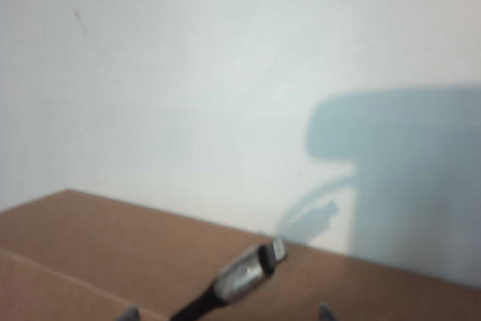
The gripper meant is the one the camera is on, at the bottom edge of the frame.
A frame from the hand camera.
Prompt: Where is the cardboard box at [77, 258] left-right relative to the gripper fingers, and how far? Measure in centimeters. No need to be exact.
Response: 7 centimeters left

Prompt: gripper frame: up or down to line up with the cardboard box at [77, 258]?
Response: down

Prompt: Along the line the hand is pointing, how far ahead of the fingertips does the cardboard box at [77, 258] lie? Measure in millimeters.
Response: around 63 millimeters

